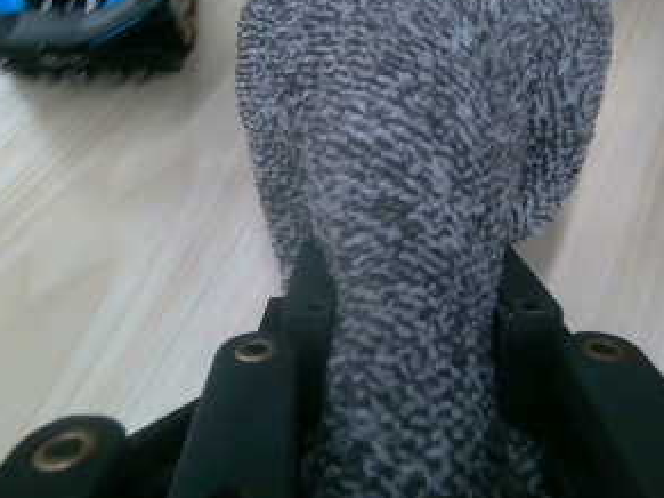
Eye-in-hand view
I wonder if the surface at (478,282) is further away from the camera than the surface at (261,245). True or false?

false

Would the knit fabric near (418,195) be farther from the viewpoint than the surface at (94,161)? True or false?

false

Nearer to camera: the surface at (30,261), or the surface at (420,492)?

the surface at (420,492)

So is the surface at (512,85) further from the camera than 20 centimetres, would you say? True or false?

false

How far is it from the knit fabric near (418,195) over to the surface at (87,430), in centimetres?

approximately 5 centimetres

